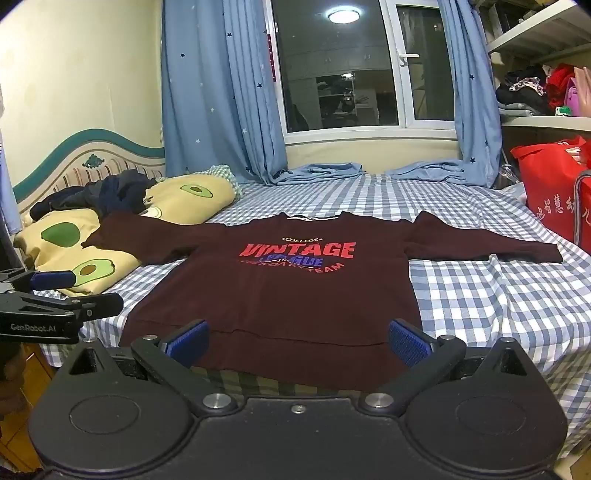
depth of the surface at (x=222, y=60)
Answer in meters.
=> The surface at (x=222, y=60) sits about 1.439m away.
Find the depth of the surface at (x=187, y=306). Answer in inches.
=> Approximately 18.2in.
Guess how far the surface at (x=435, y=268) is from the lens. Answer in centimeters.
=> That's 50.2cm.
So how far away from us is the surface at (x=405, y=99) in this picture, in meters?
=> 1.482m, roughly.
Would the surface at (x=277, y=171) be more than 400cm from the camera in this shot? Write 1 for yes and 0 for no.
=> 0
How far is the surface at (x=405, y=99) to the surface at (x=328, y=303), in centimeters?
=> Close to 163.5cm.
